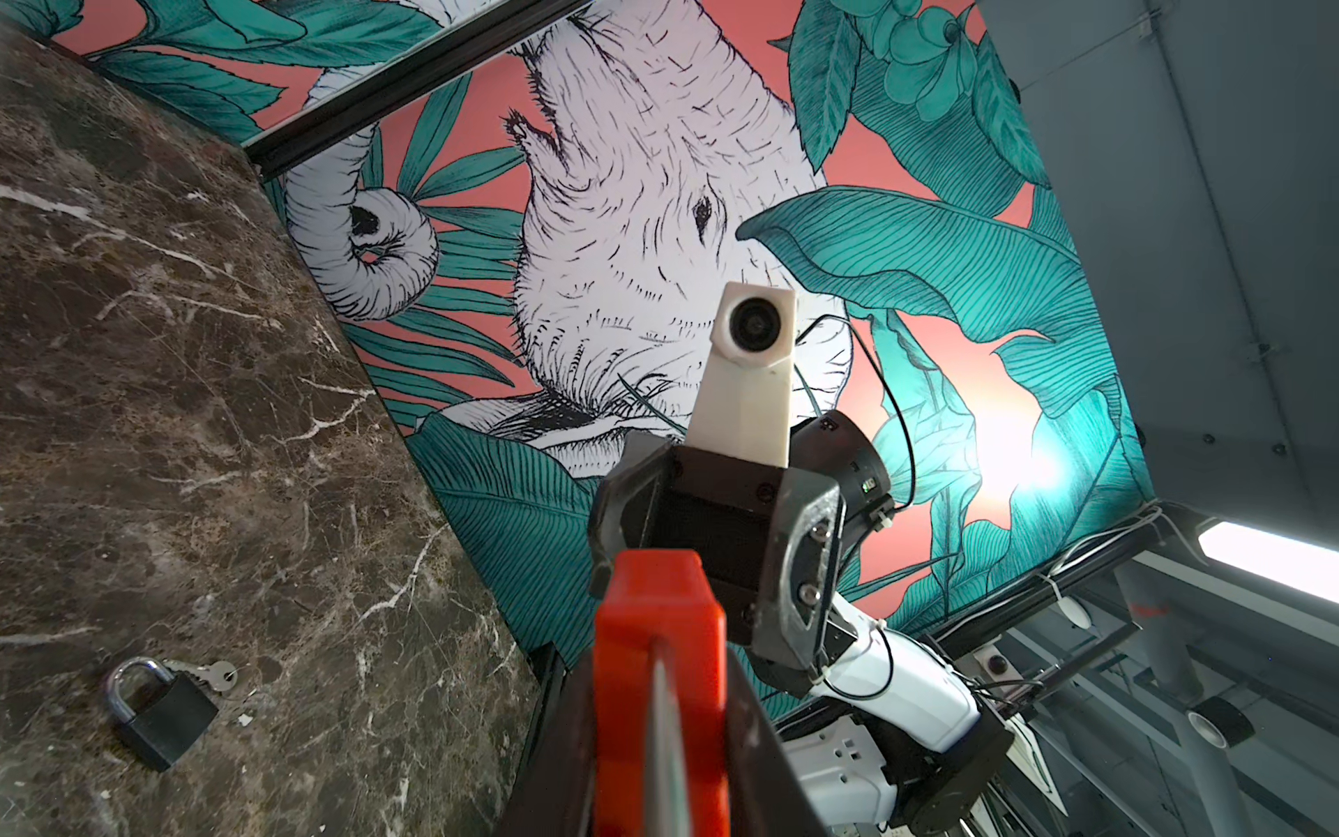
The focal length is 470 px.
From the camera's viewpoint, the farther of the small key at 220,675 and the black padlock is the small key.
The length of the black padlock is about 5.1 centimetres.
